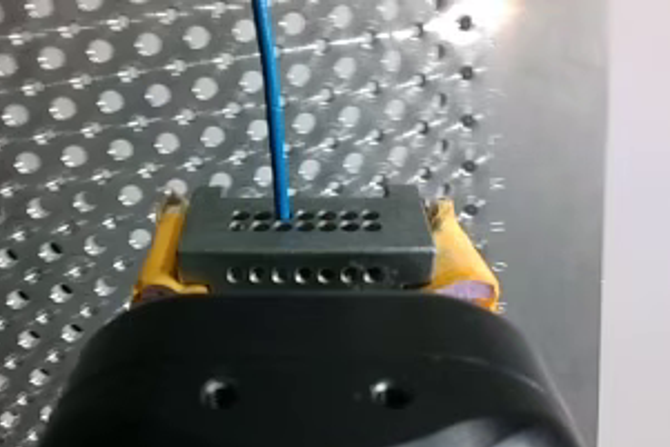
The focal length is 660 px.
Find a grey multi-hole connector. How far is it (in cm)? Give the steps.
Location: (352, 243)
Edge pixels: (181, 239), (430, 239)
Size in the image = 430 - 181 = 249 px
Actual size ≈ 4.3 cm
Depth = focal length · actual size / size in the image = 660 · 4.3 / 249 = 11.4 cm
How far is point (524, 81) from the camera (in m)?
0.289
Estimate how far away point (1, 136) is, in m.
0.286
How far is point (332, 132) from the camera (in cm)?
29.2
